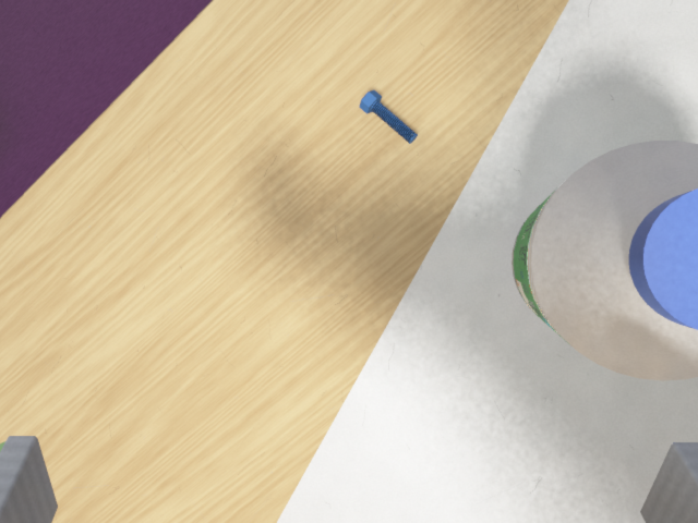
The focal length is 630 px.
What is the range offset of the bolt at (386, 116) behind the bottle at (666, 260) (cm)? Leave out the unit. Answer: 17
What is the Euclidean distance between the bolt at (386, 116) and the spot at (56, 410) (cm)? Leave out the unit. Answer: 24
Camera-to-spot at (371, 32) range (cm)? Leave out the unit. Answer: 31
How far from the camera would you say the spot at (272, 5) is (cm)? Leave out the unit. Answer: 32
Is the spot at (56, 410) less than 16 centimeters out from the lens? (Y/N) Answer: N
